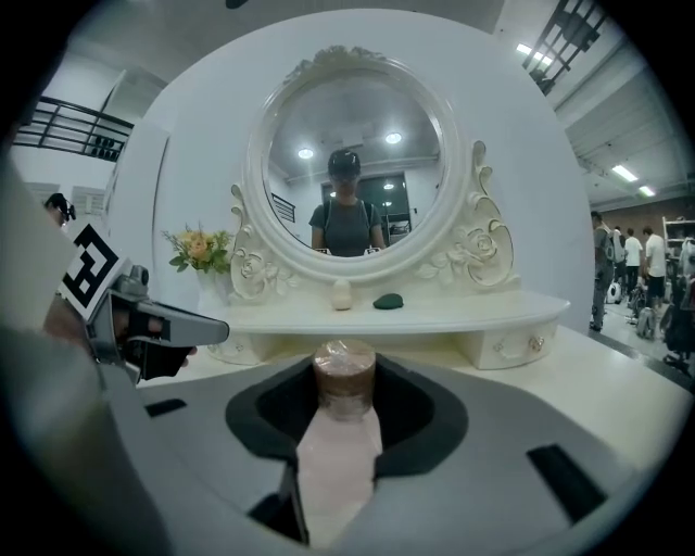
[request] Work out how far the small container at [343, 383] is from the camera's viewpoint.
[reply] Roughly 8.1 cm.
[request] I'd like to know the distance between point [376, 345] and the small container at [343, 383].
[reply] Roughly 24.3 cm.
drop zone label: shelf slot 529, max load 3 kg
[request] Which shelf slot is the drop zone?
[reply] Slot 529
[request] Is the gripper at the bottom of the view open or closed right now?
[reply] It's partly open, with its jaws apart around a bottle-like item.
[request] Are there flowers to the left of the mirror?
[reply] Yes, there are.
[request] how far between point [327, 283] and point [346, 263]
[reply] Roughly 5.9 cm.
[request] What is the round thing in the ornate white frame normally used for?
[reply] It's a mirror, used for looking at your own reflection.
